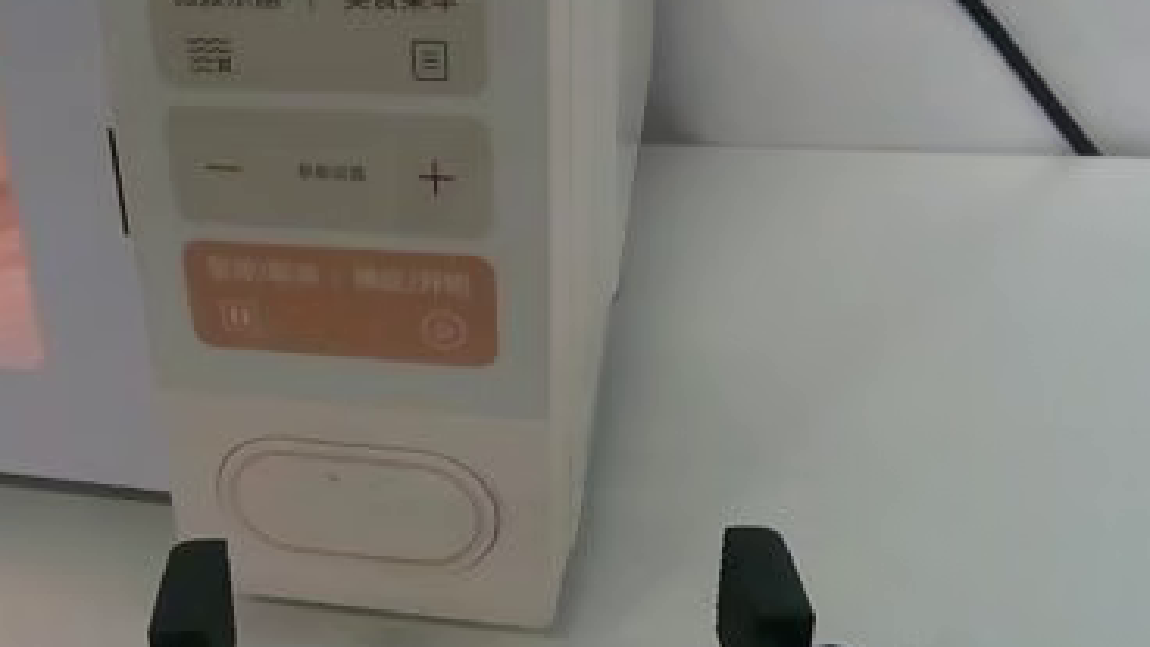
I'm curious how long the button is.
Around 5.7 centimeters long.
From the camera, how far is the button?
About 24.7 centimeters.
